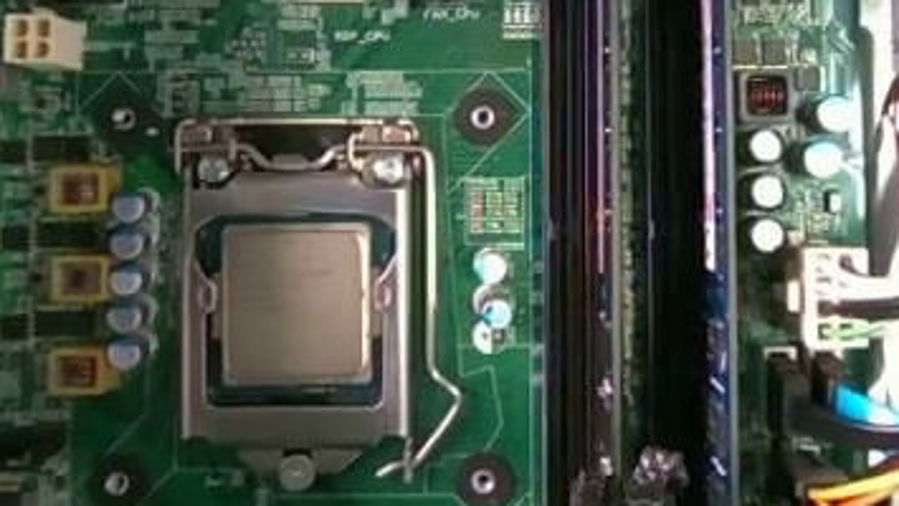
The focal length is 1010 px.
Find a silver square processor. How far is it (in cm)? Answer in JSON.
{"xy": [297, 312], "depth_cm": 20.2}
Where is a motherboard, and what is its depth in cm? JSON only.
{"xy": [229, 244], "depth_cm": 20.3}
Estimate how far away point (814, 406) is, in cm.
18.2
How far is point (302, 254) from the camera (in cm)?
20.3
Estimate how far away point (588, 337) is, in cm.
20.6
